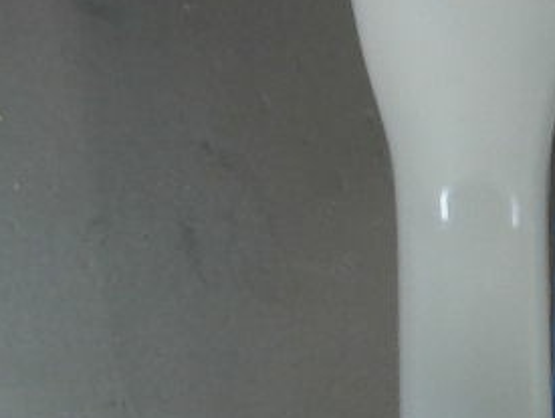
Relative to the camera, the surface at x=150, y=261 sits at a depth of 23.1 cm.
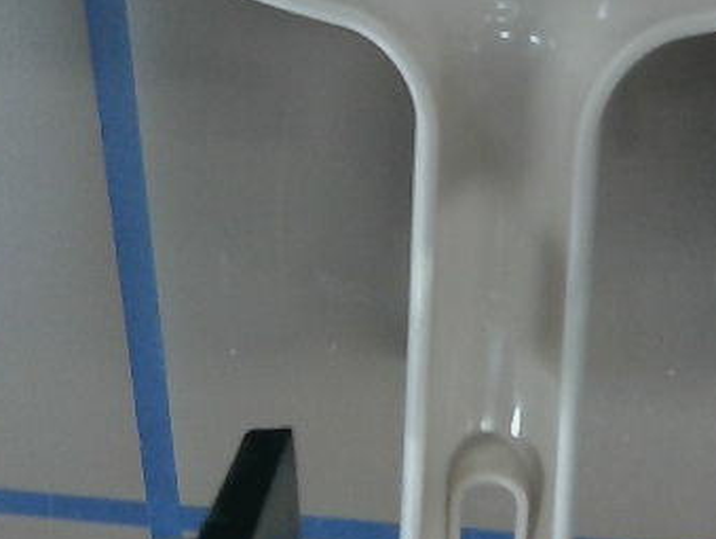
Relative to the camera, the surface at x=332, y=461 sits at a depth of 28.2 cm.
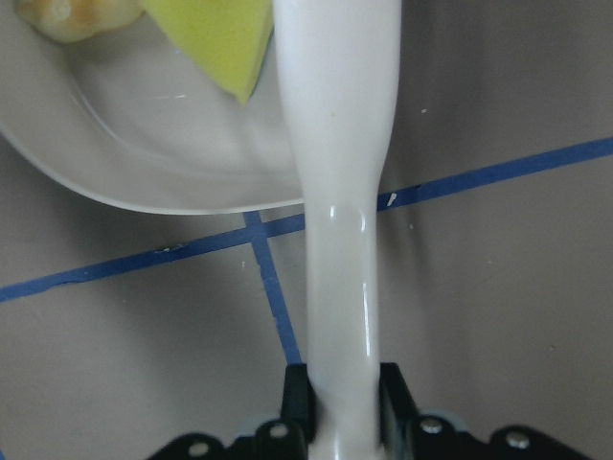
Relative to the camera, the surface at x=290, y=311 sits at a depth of 28.1 cm.
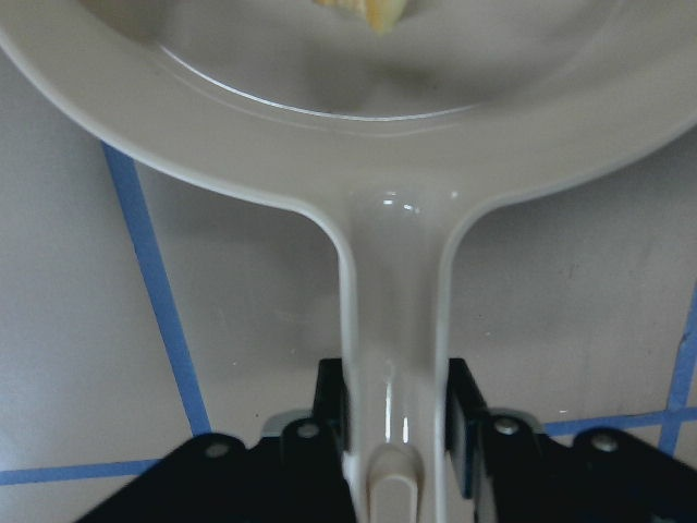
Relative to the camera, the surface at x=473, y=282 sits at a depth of 21.8 cm.
